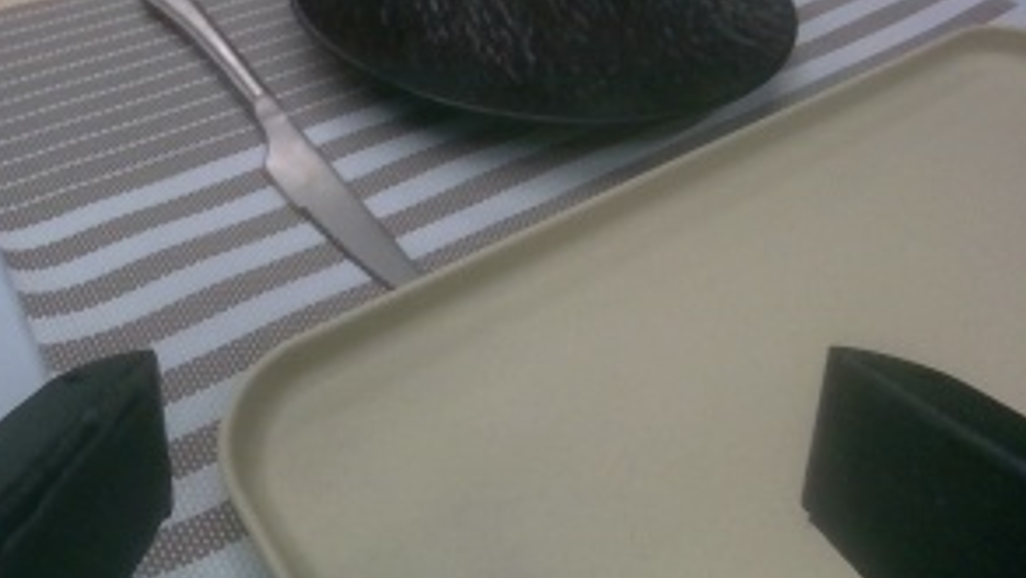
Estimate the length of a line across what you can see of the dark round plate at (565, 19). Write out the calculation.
Actual span ≈ 19.5 cm
Edges: (302, 19), (796, 19)
Span in the image = 796 − 302 = 494 px
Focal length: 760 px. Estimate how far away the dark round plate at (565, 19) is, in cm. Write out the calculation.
Depth = focal length × actual span ÷ span in the image = 760 × 19.5 ÷ 494 = 30.0 cm
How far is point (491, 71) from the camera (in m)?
0.29
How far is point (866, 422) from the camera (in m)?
0.09
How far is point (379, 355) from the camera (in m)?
0.21
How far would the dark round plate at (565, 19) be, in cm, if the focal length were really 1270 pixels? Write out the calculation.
Depth = focal length × actual span ÷ span in the image = 1270 × 19.5 ÷ 494 = 50.1 cm
